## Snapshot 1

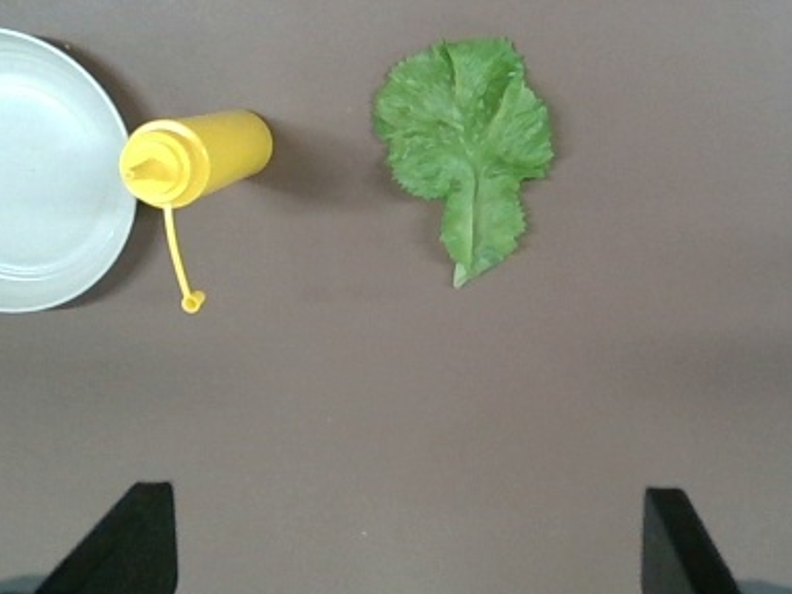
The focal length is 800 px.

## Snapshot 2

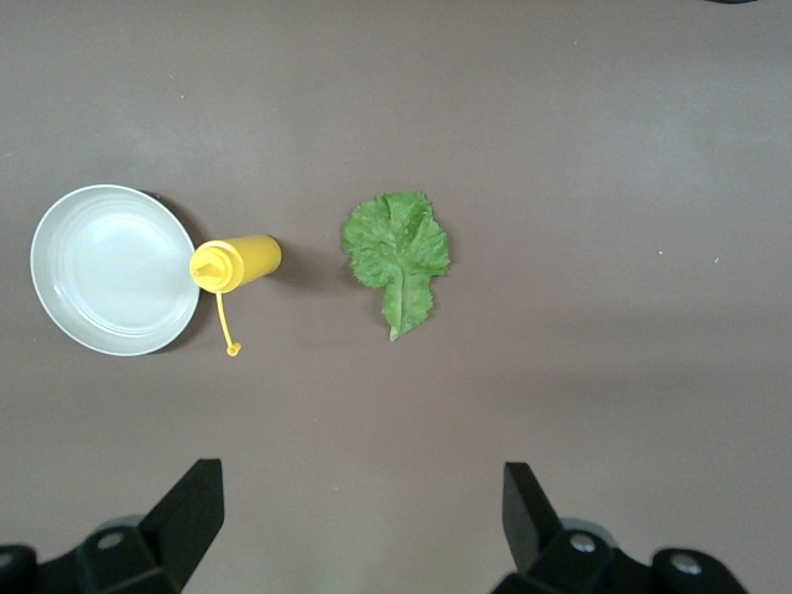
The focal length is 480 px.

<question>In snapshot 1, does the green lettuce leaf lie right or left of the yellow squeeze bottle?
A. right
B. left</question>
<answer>A</answer>
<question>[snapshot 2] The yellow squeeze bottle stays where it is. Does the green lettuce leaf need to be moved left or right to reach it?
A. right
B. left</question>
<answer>B</answer>
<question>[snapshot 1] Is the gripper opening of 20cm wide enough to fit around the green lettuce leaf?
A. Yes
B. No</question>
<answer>A</answer>
